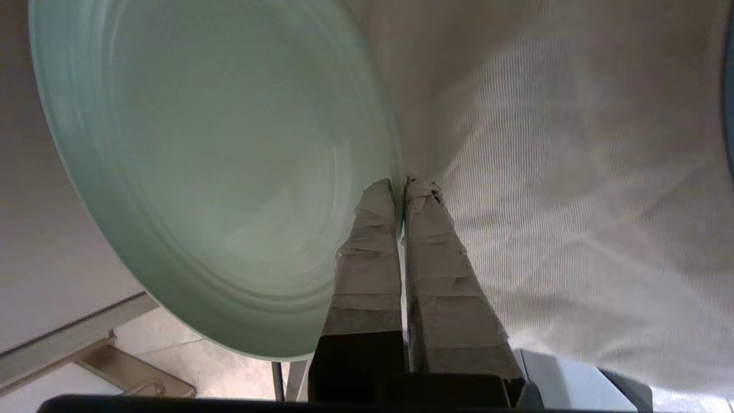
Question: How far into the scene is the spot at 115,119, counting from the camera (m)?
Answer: 0.193 m

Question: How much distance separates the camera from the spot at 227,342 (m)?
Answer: 0.197 m

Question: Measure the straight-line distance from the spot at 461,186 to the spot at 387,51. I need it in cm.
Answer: 5.5 cm

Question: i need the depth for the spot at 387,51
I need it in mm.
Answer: 131 mm

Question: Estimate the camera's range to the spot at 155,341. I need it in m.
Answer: 1.346 m

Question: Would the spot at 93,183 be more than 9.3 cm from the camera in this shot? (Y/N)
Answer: Y

